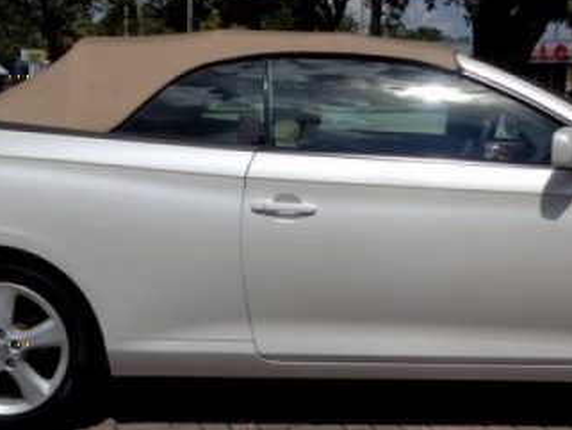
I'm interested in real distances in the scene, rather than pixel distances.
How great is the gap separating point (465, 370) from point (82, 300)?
156 cm

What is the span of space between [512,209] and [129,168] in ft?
4.97

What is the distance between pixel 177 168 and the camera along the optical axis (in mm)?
4515

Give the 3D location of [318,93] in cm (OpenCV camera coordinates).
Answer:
(13, -50, 467)

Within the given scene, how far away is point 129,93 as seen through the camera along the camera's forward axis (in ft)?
15.6

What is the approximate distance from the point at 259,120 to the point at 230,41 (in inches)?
16.8

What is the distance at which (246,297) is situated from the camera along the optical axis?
4482 mm

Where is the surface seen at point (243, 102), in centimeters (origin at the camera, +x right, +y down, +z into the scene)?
(-17, -46, 468)

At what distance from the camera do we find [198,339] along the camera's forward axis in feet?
14.9

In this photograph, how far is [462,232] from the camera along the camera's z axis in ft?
14.4

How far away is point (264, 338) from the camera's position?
4519mm

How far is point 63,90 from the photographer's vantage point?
192 inches

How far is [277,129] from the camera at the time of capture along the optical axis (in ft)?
15.1

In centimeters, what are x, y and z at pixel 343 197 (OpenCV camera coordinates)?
(22, -7, 441)

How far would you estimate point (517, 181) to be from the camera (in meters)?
4.40
